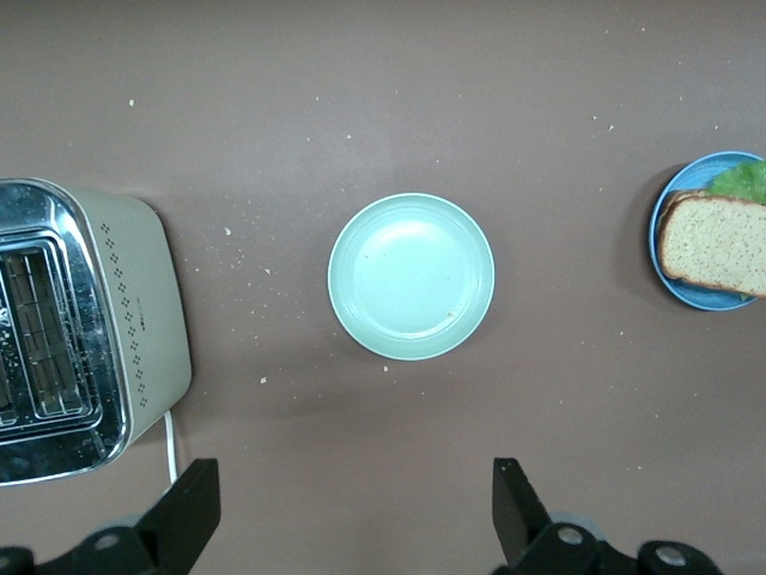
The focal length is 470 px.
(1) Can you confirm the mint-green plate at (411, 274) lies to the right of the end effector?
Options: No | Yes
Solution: Yes
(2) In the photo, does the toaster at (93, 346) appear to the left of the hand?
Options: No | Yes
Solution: Yes
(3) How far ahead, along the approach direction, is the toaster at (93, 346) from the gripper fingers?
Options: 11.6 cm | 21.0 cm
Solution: 21.0 cm
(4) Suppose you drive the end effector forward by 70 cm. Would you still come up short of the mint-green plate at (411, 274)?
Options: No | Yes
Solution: No
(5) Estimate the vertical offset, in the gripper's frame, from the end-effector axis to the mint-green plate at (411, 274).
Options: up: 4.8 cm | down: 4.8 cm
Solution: up: 4.8 cm
